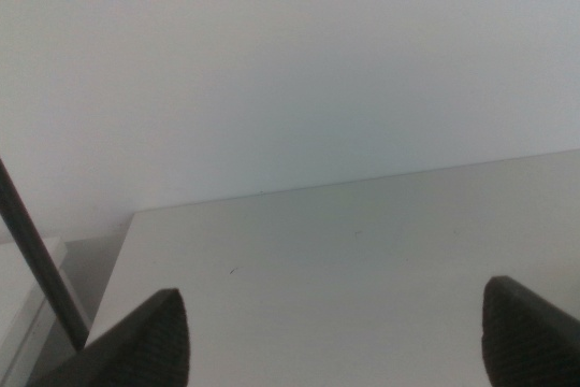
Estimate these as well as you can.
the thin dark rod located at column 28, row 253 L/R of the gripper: left
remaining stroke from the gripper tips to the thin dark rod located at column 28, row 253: 0.29 m
